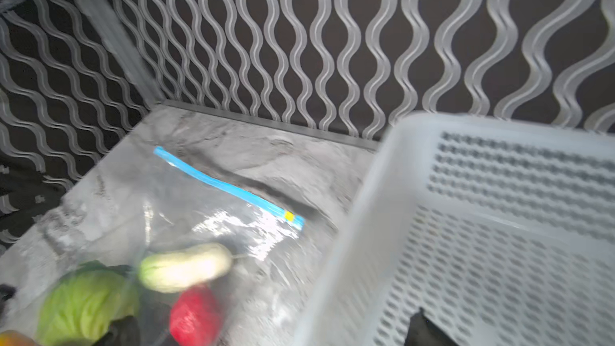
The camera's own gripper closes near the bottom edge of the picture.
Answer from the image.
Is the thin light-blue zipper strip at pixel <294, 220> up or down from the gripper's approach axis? down
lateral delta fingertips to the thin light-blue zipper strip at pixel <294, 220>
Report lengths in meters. right: 0.030 meters
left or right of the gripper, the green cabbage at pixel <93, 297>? left
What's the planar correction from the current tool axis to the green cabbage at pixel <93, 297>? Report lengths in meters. left: 0.195 meters, down: 0.156 meters
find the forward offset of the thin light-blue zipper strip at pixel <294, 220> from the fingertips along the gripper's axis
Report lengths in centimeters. 23.8 centimeters
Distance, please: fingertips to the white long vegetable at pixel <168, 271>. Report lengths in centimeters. 27.9 centimeters
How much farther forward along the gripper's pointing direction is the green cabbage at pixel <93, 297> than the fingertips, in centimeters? 14.8 centimeters
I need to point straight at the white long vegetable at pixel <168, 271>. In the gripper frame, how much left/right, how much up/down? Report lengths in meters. left: 0.128 meters, down: 0.162 meters
